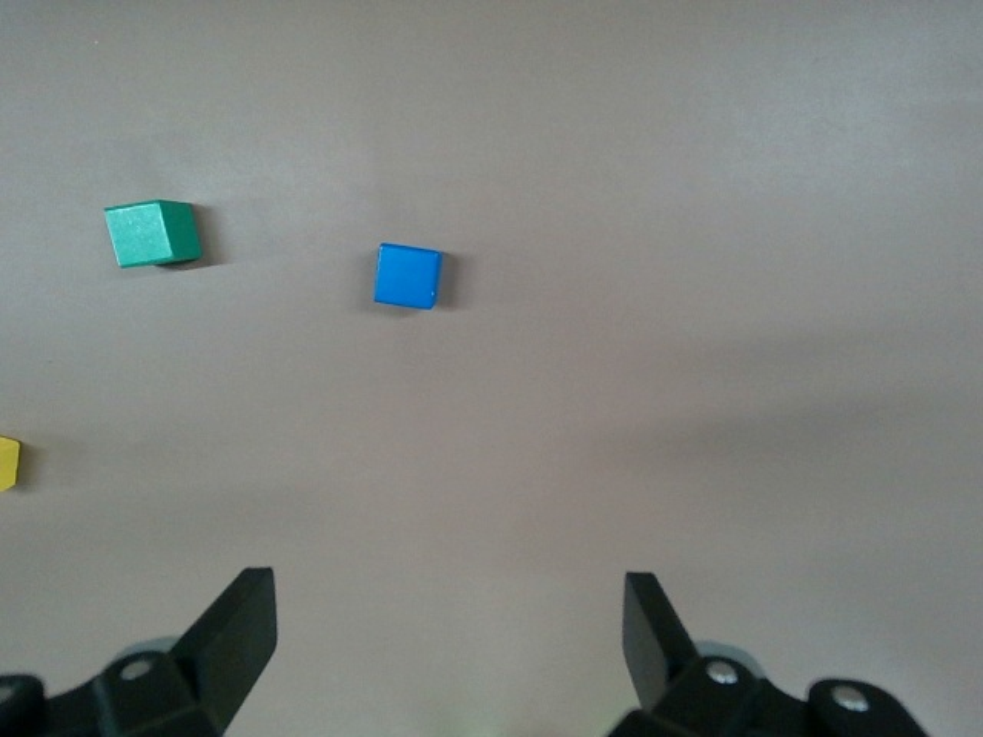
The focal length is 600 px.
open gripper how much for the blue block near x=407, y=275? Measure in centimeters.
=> 5.5
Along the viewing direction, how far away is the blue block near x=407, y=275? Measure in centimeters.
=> 49.8
